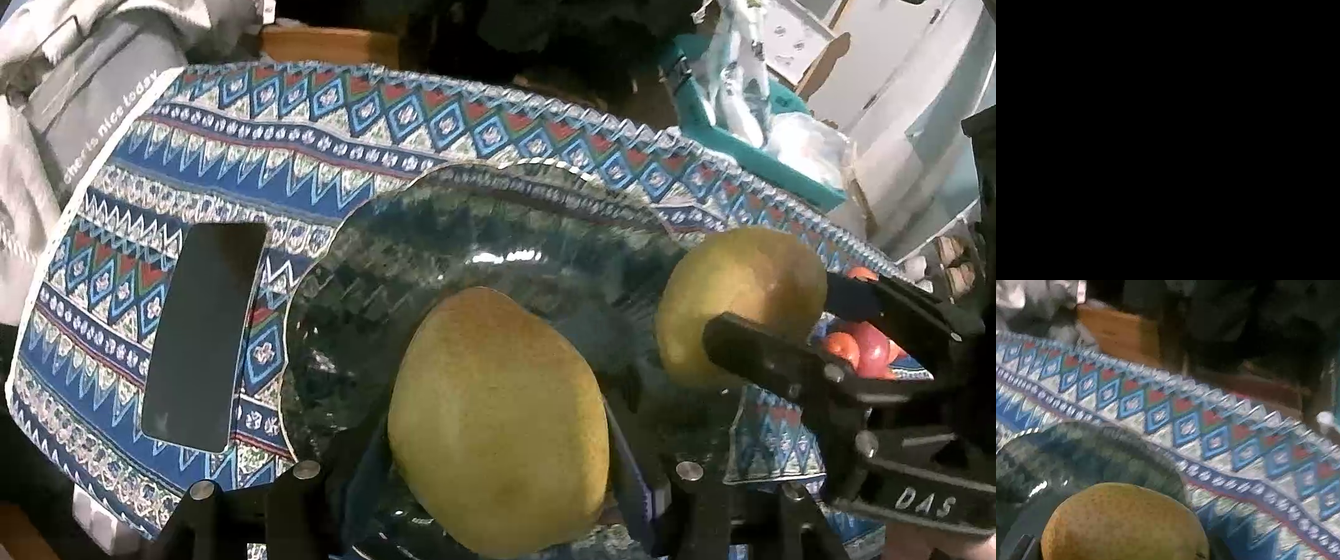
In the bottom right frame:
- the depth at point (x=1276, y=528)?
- Point (x=1276, y=528) sits about 20.8 cm away.
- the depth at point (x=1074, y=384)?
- Point (x=1074, y=384) sits about 35.3 cm away.
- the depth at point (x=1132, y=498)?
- Point (x=1132, y=498) sits about 9.8 cm away.
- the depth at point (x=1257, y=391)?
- Point (x=1257, y=391) sits about 68.7 cm away.
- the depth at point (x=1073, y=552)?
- Point (x=1073, y=552) sits about 8.5 cm away.
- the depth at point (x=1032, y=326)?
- Point (x=1032, y=326) sits about 71.6 cm away.
